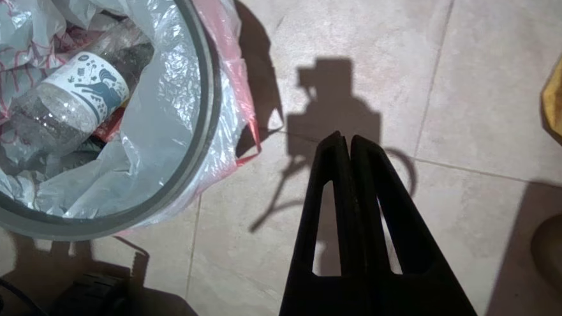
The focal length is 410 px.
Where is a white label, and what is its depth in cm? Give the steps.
Location: (86, 76)
Opposite edges: (77, 98), (109, 63)
Size in the image = √((109 − 77)² + (98 − 63)²) = 47 px
True size ≈ 4.6 cm
Depth = focal length × true size / size in the image = 410 × 4.6 / 47 = 40.1 cm
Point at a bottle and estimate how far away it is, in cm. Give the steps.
Location: (58, 113)
Opposite edges: (65, 64), (106, 118)
Size in the image = √((106 − 65)² + (118 − 64)²) = 68 px
True size ≈ 6.2 cm
Depth = focal length × true size / size in the image = 410 × 6.2 / 68 = 37.4 cm
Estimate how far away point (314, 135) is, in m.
0.613
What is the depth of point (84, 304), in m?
0.548
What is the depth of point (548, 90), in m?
0.578
